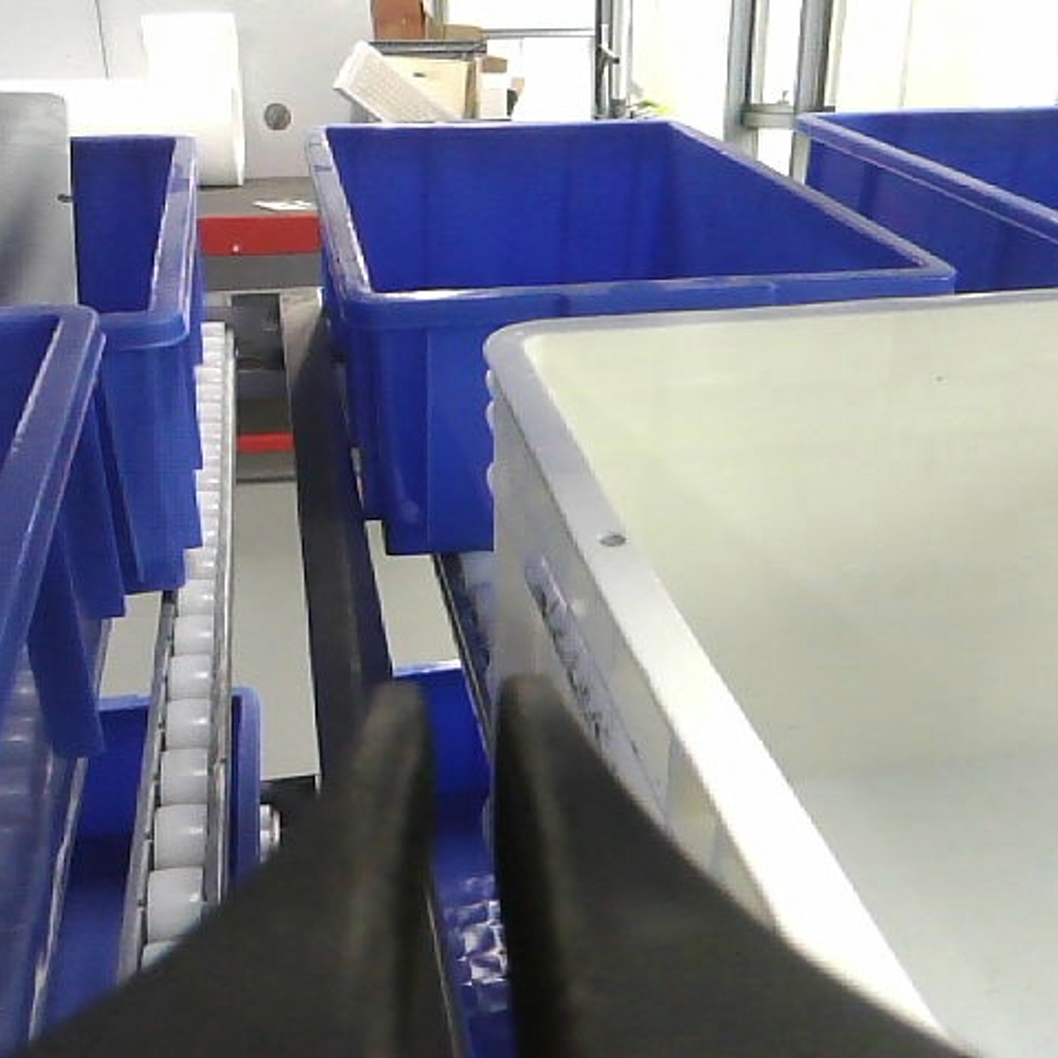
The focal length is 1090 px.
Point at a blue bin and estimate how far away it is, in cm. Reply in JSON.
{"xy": [461, 230], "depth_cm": 100.3}
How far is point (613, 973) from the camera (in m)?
0.067
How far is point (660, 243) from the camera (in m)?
1.021
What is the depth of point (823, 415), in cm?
40.2
